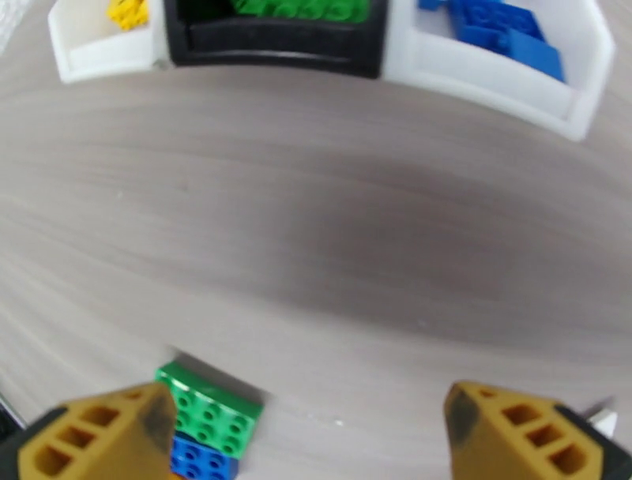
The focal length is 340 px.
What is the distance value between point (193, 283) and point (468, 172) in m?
0.164

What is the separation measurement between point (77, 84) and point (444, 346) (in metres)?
0.347

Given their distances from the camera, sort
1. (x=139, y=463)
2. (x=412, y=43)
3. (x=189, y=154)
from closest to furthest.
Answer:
(x=139, y=463) → (x=412, y=43) → (x=189, y=154)

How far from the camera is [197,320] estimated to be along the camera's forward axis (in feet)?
0.581

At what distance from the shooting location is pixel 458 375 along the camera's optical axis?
0.513 feet

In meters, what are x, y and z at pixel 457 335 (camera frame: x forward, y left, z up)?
(0.158, -0.076, -0.049)

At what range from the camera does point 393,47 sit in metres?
0.130

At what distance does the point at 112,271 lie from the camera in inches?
7.39

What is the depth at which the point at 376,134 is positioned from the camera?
17.0 centimetres

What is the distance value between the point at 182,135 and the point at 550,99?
212 millimetres

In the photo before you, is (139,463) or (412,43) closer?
(139,463)

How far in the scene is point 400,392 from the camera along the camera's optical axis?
6.30 inches

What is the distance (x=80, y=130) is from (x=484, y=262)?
0.982 ft

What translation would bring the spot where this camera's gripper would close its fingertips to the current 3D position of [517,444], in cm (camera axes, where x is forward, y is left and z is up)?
(-3.8, -4.4, 0.3)

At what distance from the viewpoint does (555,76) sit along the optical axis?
0.410ft

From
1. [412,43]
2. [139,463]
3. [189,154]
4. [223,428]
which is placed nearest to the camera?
[139,463]

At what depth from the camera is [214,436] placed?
152 mm

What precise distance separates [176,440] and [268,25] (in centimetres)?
23.3

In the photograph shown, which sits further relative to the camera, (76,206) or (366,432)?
(76,206)

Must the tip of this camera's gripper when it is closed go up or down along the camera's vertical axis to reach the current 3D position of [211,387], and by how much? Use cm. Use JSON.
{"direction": "down", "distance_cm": 3.4}

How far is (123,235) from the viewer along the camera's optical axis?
0.616 ft

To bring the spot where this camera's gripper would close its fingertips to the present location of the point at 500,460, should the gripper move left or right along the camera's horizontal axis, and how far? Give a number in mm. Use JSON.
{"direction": "right", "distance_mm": 43}

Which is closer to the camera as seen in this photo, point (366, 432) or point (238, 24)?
point (238, 24)

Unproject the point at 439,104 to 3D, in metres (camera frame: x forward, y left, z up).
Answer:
(0.166, -0.071, 0.078)

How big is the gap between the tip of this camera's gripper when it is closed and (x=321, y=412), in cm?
8.7

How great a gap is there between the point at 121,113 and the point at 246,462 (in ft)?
0.829

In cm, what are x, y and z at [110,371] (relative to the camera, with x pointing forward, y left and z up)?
(18.5, 14.4, -9.1)
